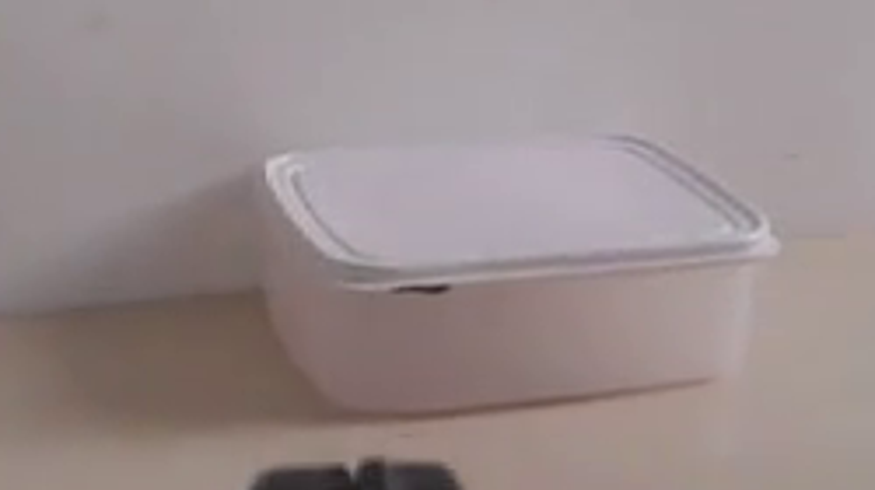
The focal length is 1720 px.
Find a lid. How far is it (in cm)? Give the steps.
Location: (533, 208)
Edges: (293, 220), (741, 200)
Size in the image = √((741 - 293)² + (220 - 200)²) = 448 px
Actual size ≈ 18.2 cm
Distance from the camera = focal length × actual size / size in the image = 1720 × 18.2 / 448 = 69.9 cm
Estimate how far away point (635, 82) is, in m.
0.76
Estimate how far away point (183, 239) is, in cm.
71.7
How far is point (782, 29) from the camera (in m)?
0.77
